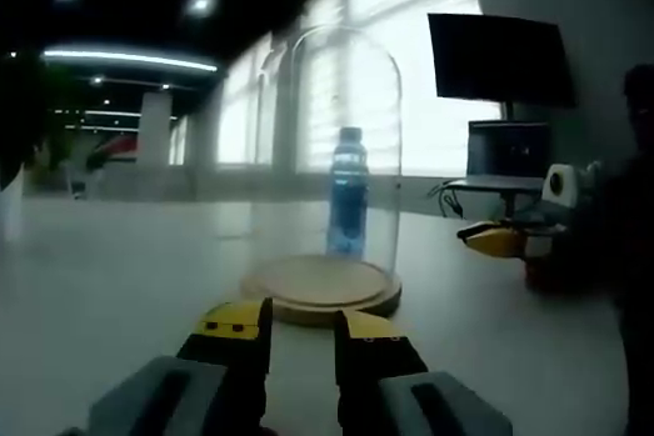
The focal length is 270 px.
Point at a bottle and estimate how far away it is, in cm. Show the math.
Location: (348, 171)
Opposite edges: (344, 255), (353, 127)
Apparent size = sqrt((353 - 344)^2 + (255 - 127)^2) = 128 px
Actual size ≈ 12.5 cm
Distance = focal length * actual size / apparent size = 270 * 12.5 / 128 = 26.4 cm
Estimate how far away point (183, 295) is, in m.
0.231
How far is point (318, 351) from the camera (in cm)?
16.2
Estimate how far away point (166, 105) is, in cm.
476.6
